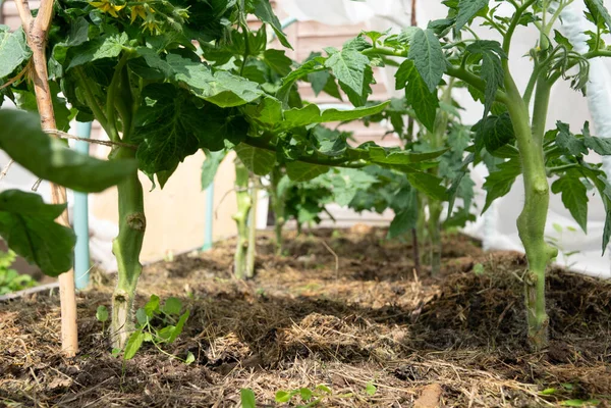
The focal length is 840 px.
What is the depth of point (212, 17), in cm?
62.0
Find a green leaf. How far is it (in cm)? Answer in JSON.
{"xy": [325, 115], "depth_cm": 62.4}
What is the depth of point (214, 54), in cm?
67.8
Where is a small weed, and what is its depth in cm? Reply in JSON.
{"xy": [158, 326], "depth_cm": 71.8}
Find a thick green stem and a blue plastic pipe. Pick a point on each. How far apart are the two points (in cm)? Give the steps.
Thick green stem: at (534, 204), depth ≈ 65.2 cm
Blue plastic pipe: at (80, 218), depth ≈ 90.5 cm
Gap in the image plane ≈ 41.8 cm
Depth gap = 90.5 − 65.2 = 25.3 cm
Total distance = √(gap in the image plane² + depth gap²) = √(41.8² + 25.3²) = 48.9 cm
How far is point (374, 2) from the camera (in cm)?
118.2
